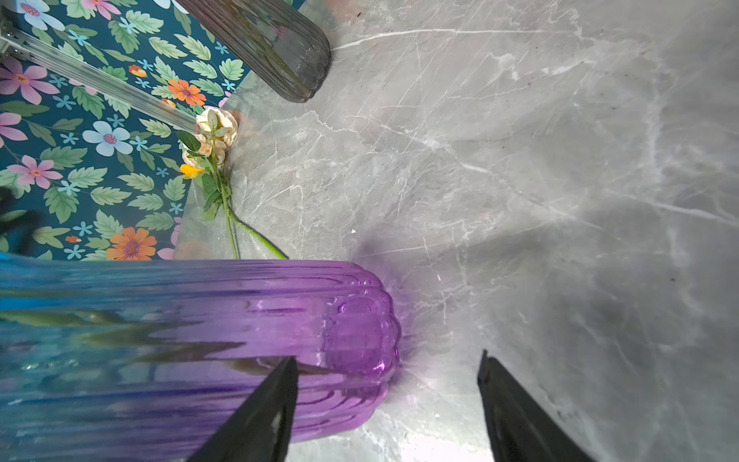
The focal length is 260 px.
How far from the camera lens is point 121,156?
2.195ft

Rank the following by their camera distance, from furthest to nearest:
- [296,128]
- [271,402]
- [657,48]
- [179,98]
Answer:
[179,98]
[296,128]
[657,48]
[271,402]

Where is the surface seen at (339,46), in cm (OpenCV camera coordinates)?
(-5.8, -23.3, 35.9)

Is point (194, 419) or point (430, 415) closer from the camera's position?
point (194, 419)

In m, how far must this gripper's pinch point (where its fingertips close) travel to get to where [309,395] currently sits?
0.06

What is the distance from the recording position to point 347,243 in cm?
24.8

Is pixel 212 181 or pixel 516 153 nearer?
pixel 516 153

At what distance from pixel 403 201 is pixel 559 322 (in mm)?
129

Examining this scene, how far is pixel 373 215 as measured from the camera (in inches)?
9.23

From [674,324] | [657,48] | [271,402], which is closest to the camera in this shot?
[271,402]

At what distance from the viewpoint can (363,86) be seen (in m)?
0.29

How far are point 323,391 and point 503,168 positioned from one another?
0.16 m

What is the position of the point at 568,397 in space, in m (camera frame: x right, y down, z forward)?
(0.088, 0.075, 0.121)

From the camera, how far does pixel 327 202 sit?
0.28m

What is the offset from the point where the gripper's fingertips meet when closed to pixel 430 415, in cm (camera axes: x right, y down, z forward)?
(2.9, 5.8, 6.4)

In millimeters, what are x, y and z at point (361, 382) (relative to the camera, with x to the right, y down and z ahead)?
(-11, 83, 147)

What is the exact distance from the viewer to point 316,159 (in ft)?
1.06

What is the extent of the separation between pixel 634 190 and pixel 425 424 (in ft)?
0.54

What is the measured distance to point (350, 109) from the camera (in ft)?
0.99

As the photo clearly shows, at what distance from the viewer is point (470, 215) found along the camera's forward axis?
17.5cm

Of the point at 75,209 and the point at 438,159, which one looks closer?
the point at 438,159

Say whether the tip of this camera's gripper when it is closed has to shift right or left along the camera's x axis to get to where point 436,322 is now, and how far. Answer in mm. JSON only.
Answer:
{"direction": "right", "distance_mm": 36}

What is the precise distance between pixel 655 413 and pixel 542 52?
0.628 feet

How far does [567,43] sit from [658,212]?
11.2cm

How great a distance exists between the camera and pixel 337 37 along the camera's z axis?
0.37 m

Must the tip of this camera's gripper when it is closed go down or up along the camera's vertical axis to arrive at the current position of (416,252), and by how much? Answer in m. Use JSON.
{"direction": "up", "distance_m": 0.032}

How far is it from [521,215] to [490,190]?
25 mm
